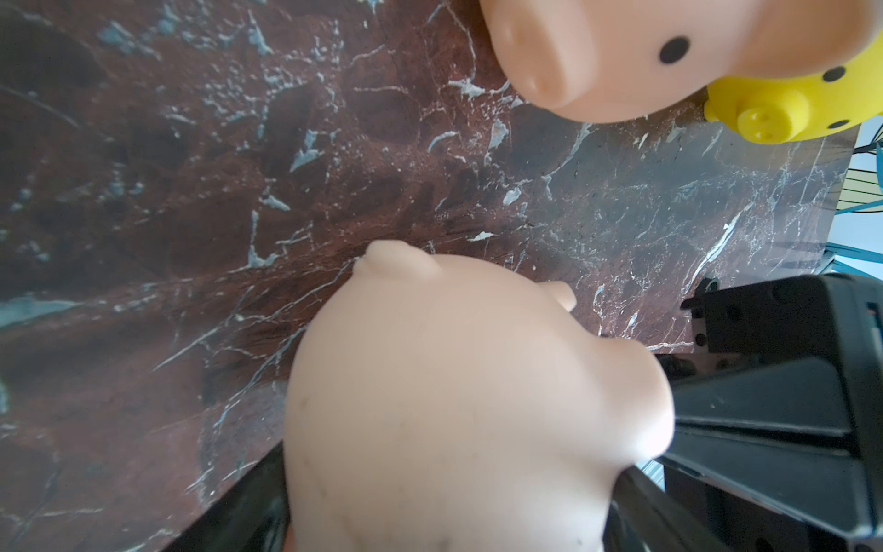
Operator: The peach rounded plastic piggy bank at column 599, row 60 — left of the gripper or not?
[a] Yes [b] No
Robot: b
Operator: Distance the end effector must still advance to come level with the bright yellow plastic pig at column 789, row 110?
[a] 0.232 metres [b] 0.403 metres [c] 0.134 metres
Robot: c
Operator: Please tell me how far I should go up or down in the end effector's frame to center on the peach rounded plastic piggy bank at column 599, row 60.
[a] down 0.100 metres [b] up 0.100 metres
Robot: b
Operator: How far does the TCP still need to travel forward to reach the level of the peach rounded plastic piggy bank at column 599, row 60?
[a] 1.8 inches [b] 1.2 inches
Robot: a
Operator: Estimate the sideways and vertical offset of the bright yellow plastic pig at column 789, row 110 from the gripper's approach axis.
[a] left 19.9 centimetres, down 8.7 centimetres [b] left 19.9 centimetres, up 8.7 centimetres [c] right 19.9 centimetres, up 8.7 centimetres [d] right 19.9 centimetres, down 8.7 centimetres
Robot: c
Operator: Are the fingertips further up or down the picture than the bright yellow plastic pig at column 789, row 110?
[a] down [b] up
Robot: a
